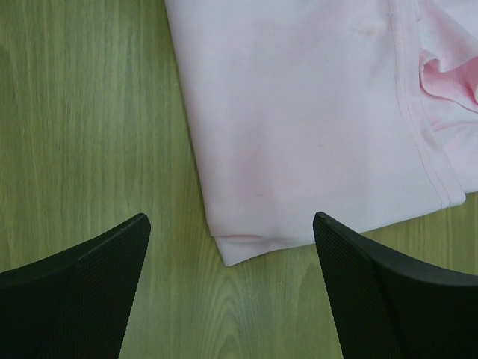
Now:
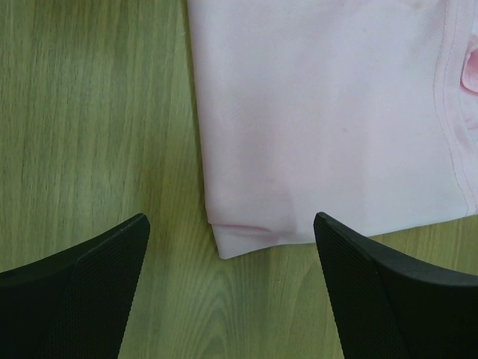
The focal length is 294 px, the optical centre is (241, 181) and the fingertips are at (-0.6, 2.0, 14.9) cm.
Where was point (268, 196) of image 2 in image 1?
[258, 208]
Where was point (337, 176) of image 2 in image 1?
[318, 185]
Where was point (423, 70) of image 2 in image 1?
[385, 85]
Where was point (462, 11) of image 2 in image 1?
[407, 33]
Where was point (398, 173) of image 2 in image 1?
[374, 176]
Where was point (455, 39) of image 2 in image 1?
[407, 56]
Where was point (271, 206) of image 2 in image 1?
[262, 216]
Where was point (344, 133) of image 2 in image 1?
[320, 148]
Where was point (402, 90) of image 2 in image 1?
[369, 105]
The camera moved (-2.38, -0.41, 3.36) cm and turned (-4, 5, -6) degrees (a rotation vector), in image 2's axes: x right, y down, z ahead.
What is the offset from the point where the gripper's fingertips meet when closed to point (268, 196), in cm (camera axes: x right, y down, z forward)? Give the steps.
Same point in image 1: (258, 208)
Lens distortion: small
Corrected for the turn = (258, 208) rotated by (4, -5, 6) degrees = (231, 188)
Disparity in x = 231 − 268 = -37 px
Pixels from centre = 231 − 241 = -10 px
Depth = (focal length × move right − pixels from centre × move ahead) ÷ disparity = (294 × (-2.38) − (-10) × 3.36) ÷ (-37) = (-699.72 − (-33.6)) ÷ (-37) = -666.12 ÷ (-37) = 18.0 cm
Right of the camera = (x − centre x) × depth ÷ focal length = (268 − 241) × 18.0 ÷ 294 = 1.7 cm
Down from the camera = (y − centre y) × depth ÷ focal length = (196 − 181) × 18.0 ÷ 294 = 0.9 cm
From the fingertips = (right, down, depth) − fingertips = (1.7, 0.9, 18.0) − (-0.6, 2.0, 14.9) = (2.3, -1.1, 3.1) cm
Would the fingertips close on that exact spot? no
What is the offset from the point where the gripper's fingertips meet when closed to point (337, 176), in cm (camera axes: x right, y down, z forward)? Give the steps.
Same point in image 1: (318, 185)
Lens distortion: small
Corrected for the turn = (318, 185) rotated by (4, -5, 6) degrees = (291, 171)
Disparity in x = 291 − 337 = -46 px
Pixels from centre = 291 − 241 = 50 px
Depth = (focal length × move right − pixels from centre × move ahead) ÷ disparity = (294 × (-2.38) − 50 × 3.36) ÷ (-46) = (-699.72 − 168) ÷ (-46) = -867.72 ÷ (-46) = 18.9 cm
Right of the camera = (x − centre x) × depth ÷ focal length = (337 − 241) × 18.9 ÷ 294 = 6.2 cm
Down from the camera = (y − centre y) × depth ÷ focal length = (176 − 181) × 18.9 ÷ 294 = -0.3 cm
From the fingertips = (right, down, depth) − fingertips = (6.2, -0.3, 18.9) − (-0.6, 2.0, 14.9) = (6.8, -2.3, 4.0) cm
Would the fingertips close on that exact spot? no
